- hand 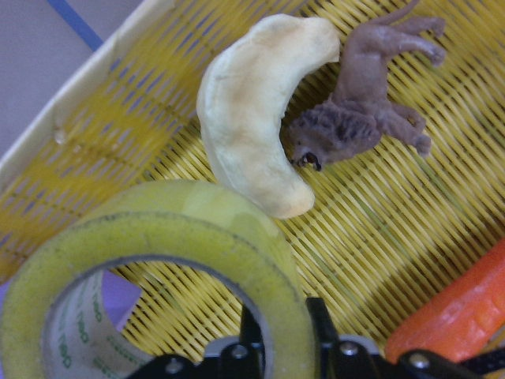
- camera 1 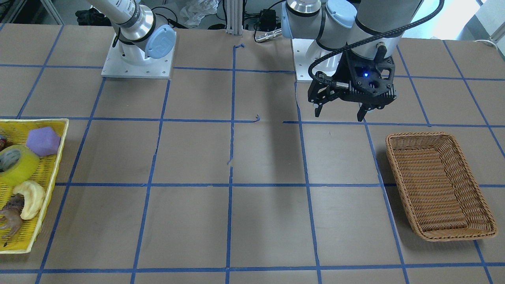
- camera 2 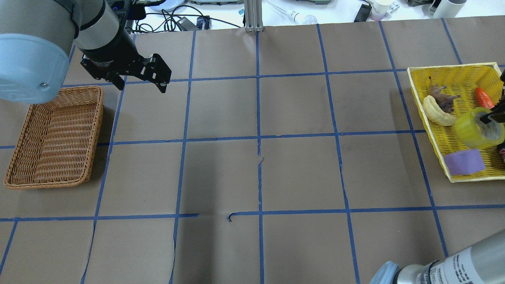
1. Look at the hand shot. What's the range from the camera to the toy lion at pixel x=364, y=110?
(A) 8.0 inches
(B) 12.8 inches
A
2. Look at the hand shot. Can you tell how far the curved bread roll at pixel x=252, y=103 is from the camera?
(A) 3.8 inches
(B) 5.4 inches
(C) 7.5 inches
C
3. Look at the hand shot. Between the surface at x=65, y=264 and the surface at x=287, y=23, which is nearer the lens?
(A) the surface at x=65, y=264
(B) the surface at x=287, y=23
A
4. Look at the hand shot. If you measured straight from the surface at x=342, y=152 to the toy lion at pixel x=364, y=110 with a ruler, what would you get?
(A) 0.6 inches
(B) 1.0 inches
B
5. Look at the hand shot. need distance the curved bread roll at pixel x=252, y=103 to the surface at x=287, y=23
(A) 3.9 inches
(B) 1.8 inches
B
